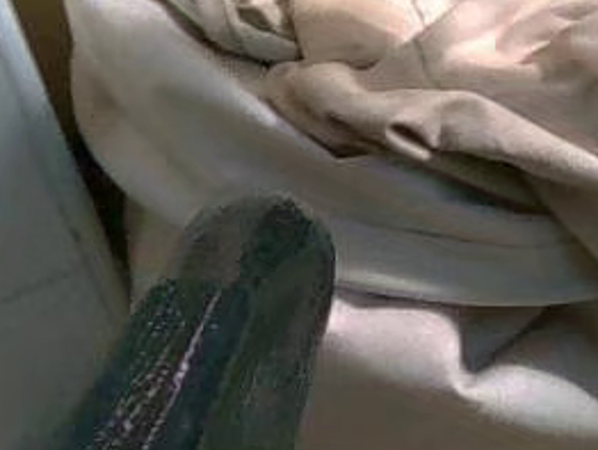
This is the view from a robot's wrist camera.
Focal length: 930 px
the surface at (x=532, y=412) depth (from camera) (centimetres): 32.4
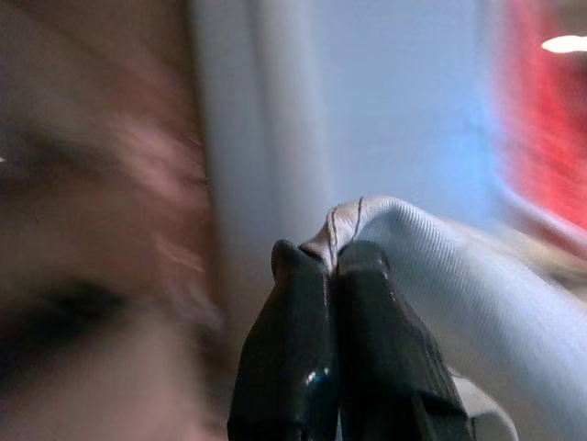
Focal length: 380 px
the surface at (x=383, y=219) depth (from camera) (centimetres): 9.5
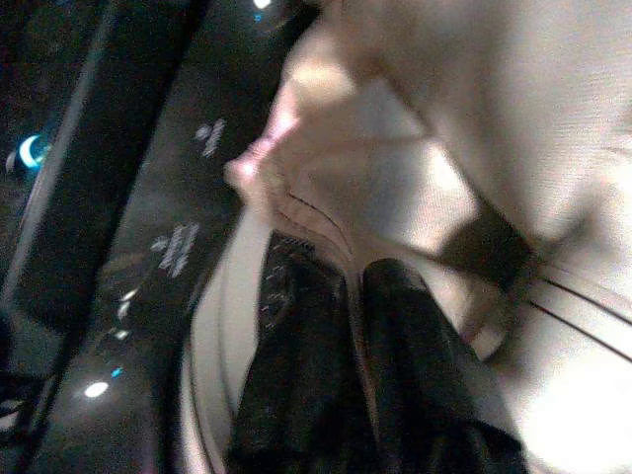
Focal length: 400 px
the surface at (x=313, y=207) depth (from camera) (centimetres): 10.9
